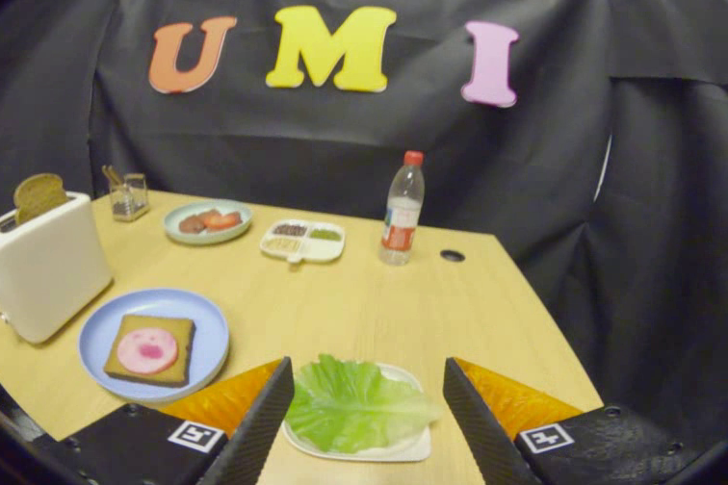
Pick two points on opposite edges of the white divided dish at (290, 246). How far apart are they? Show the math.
Physical span ≈ 17.1 cm
Edge pixels: (261, 241), (345, 241)
Apparent span = 345 − 261 = 84 px
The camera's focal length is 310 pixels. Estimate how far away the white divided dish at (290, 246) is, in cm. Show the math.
Depth = focal length × physical span ÷ apparent span = 310 × 17.1 ÷ 84 = 63.1 cm
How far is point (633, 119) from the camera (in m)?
0.623
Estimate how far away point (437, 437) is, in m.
0.233
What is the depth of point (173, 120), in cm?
78.8
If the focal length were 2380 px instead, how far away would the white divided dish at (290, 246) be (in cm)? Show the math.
Depth = focal length × physical span ÷ apparent span = 2380 × 17.1 ÷ 84 = 484.5 cm
